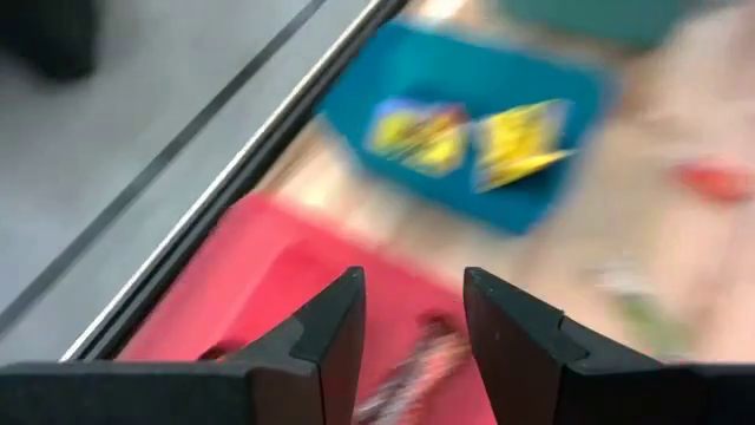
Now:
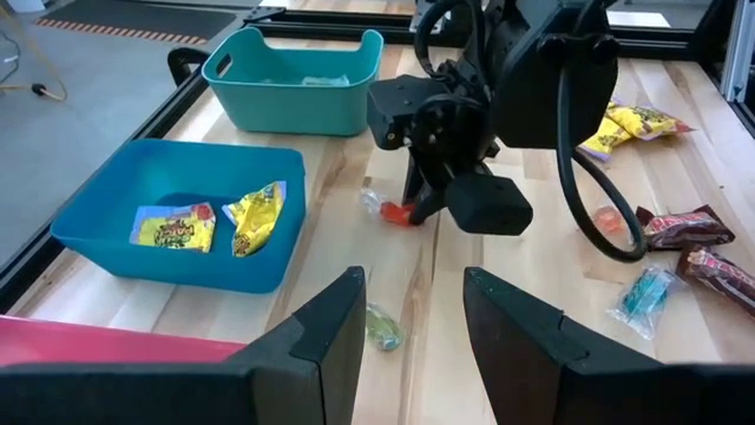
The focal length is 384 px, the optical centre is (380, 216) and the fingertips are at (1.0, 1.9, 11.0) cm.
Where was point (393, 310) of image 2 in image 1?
[678, 310]
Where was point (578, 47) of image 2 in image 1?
out of view
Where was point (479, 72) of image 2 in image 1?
out of view
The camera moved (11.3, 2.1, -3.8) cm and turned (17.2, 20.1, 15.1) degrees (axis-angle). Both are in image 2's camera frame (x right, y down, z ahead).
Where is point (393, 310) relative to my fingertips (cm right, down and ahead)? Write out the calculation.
Same point in image 1: (678, 310)
Lens distortion: small
With the camera's turn undone = (678, 310) rotated by (-17.2, -20.1, -15.1) degrees = (544, 353)
Parallax in x = 544 - 393 = 151 px
Pixels from centre = 544 - 380 = 164 px
Depth = (focal length · move right - pixels from centre · move ahead) / parallax = (384 · 11.3 - 164 · (-3.8)) / 151 = (4339.2 - (-623.2)) / 151 = 4962.4 / 151 = 32.9 cm
Right of the camera = (x - centre x) · depth / focal length = (393 - 380) · 32.9 / 384 = 1.1 cm
Down from the camera = (y - centre y) · depth / focal length = (310 - 216) · 32.9 / 384 = 8.1 cm
From the fingertips = (right, down, depth) - fingertips = (1.1, 8.1, 32.9) - (1.0, 1.9, 11.0) = (0.1, 6.2, 21.9) cm
Between the fingers? no
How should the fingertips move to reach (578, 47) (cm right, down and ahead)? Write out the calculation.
Same point in image 1: out of view, so can't triangulate
Estimated depth ≈ 17.9 cm
Right of the camera = (x - centre x) · depth / focal length = (578 - 380) · 17.9 / 384 = 9.2 cm
Down from the camera = (y - centre y) · depth / focal length = (47 - 216) · 17.9 / 384 = -7.9 cm
From the fingertips = (right, down, depth) - fingertips = (9.2, -7.9, 17.9) - (1.0, 1.9, 11.0) = (8.2, -9.8, 6.9) cm
Between the fingers? no
